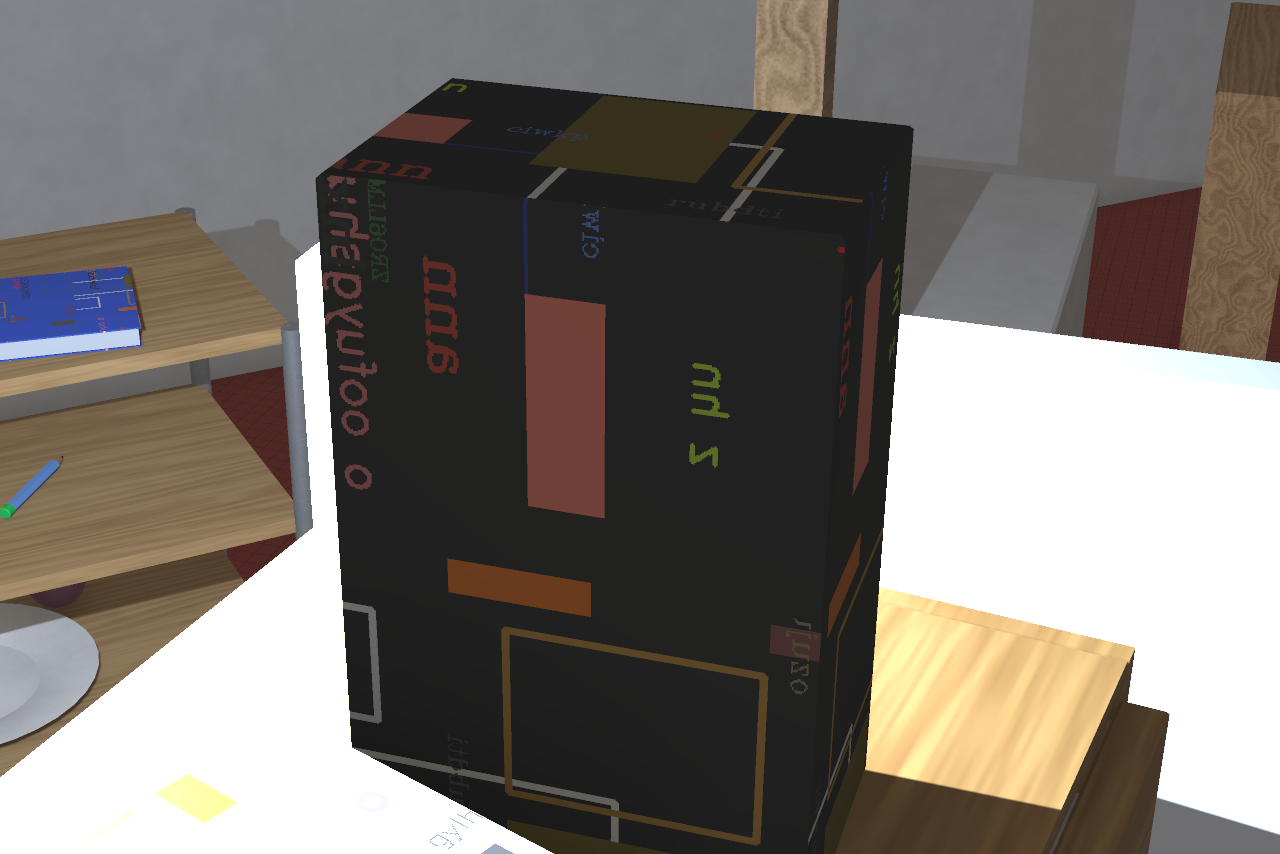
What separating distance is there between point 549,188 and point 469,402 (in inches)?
1.66

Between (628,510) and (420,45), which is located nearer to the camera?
(628,510)

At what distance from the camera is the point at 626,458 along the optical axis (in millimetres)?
353

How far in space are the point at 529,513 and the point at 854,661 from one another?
7.9cm

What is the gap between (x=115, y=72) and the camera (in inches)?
118.32

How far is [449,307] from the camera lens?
0.350 metres

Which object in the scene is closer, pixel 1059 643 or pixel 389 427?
pixel 389 427

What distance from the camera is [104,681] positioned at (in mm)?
1623

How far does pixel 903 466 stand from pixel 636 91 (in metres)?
2.889

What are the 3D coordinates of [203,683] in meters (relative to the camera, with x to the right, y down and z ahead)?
(-0.102, 0.060, 0.468)

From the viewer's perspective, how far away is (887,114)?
372.1cm

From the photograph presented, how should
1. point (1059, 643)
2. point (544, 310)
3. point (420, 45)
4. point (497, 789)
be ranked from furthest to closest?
point (420, 45) → point (1059, 643) → point (497, 789) → point (544, 310)

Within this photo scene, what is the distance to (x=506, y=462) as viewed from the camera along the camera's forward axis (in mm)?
361

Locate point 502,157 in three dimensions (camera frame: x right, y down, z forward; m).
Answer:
(-0.024, -0.048, 0.356)

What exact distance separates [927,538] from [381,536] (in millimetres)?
288

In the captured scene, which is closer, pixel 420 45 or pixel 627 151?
pixel 627 151

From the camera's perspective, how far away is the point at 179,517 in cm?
154.2

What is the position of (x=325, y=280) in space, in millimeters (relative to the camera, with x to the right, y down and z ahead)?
(-56, -26, 356)

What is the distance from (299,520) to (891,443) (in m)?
0.984

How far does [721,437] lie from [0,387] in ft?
3.736

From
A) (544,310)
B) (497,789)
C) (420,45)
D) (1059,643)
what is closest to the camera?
(544,310)

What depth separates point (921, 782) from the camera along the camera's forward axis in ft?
1.434

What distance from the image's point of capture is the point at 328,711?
0.459 meters
